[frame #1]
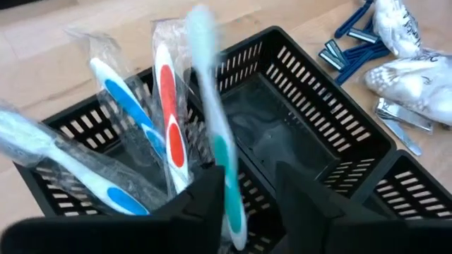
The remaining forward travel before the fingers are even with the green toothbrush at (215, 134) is 0.048 metres.
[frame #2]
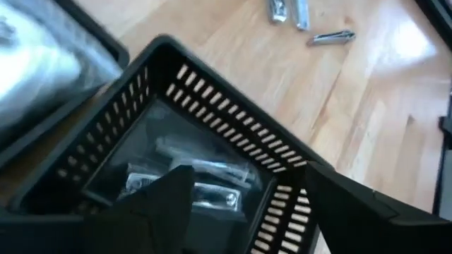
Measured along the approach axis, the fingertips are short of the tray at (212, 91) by 0.049 metres.
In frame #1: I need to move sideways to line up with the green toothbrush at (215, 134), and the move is 0.018 metres to the left.
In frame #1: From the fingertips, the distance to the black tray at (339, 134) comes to 0.149 metres.
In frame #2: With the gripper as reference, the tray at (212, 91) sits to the left.
